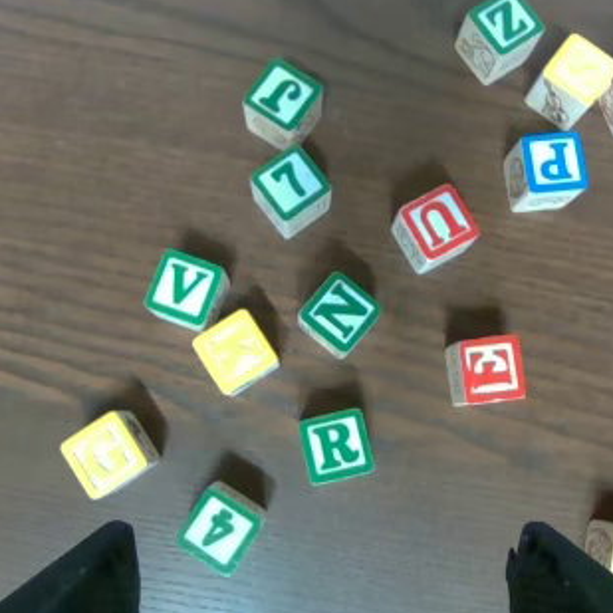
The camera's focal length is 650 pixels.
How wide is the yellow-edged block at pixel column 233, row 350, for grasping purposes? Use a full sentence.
Side to side, the width of the yellow-edged block at pixel column 233, row 350 is about 30 millimetres.
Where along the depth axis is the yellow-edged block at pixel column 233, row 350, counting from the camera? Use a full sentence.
Relative to the camera, the yellow-edged block at pixel column 233, row 350 sits at a depth of 300 millimetres.
